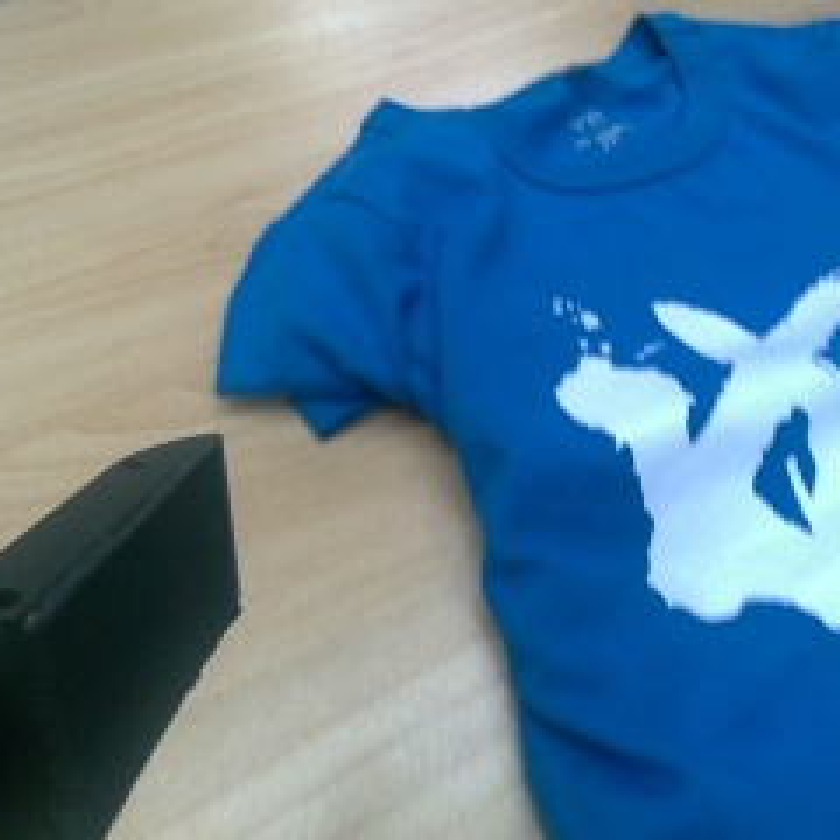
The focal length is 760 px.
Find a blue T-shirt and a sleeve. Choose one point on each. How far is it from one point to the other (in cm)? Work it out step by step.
Blue T-shirt: pixel (785, 246), depth ≈ 24.8 cm
Sleeve: pixel (327, 323), depth ≈ 19.6 cm
Difference in the image plane ≈ 14.3 cm
Depth difference = 24.8 − 19.6 = 5.2 cm
Distance = √(difference in the image plane² + depth difference²) = √(14.3² + 5.2²) = 15.2 cm
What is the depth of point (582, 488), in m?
0.176
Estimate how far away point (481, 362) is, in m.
0.189
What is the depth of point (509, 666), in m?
0.168
